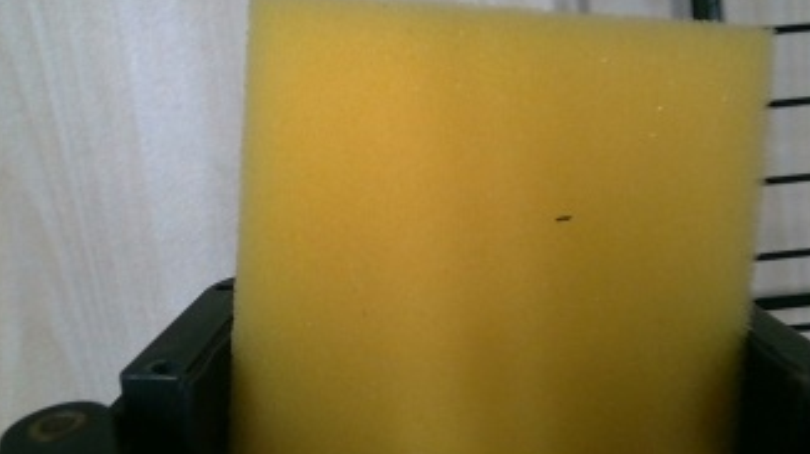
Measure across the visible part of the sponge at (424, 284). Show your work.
True size ≈ 6.2 cm
Endpoints: (237, 275), (748, 301)
Size in the image = √((748 − 237)² + (301 − 275)²) = 512 px
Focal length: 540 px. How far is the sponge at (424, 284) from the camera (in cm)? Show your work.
Depth = focal length × true size / size in the image = 540 × 6.2 / 512 = 6.5 cm
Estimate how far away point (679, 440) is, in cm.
6.4
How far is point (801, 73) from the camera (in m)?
0.162
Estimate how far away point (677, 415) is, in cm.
6.4
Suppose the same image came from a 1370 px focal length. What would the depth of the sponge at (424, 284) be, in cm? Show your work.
Depth = focal length × true size / size in the image = 1370 × 6.2 / 512 = 16.6 cm
